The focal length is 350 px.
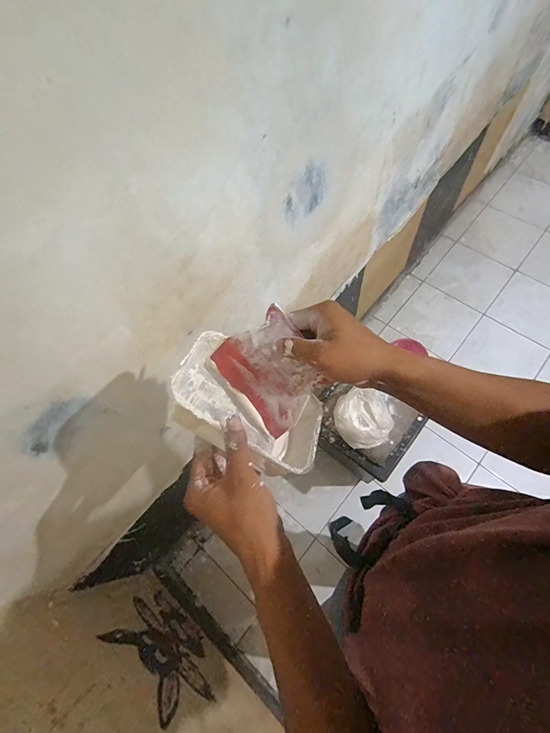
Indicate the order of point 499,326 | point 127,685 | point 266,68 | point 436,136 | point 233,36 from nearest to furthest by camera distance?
1. point 233,36
2. point 266,68
3. point 127,685
4. point 436,136
5. point 499,326

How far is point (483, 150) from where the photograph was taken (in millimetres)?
1414

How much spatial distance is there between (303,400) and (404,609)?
0.732 ft

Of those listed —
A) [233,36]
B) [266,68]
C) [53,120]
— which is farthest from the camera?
[266,68]

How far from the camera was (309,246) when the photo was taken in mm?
753

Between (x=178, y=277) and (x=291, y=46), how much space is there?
0.310 meters

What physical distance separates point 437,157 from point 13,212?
113.1 centimetres

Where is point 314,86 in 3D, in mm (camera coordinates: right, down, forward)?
(55, -390, 492)

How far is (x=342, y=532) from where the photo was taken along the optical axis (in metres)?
1.240

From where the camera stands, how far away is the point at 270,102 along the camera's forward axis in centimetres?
44.4

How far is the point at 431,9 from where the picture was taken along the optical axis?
578mm

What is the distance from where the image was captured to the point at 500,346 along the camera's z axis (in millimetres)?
1497

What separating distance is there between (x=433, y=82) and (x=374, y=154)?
0.188m

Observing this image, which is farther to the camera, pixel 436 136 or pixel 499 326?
pixel 499 326

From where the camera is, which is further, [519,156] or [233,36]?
[519,156]

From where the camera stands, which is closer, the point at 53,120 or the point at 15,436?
the point at 53,120

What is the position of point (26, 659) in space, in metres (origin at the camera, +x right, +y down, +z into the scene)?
(-0.416, 0.489, 0.589)

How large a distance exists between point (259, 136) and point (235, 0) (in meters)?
0.133

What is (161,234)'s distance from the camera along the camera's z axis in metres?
0.427

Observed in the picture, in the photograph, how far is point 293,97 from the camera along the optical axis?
47.3 cm

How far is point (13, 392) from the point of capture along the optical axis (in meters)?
0.399

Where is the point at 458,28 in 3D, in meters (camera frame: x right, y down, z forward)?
(0.356, -0.656, 0.683)

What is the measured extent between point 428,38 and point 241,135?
0.457 meters
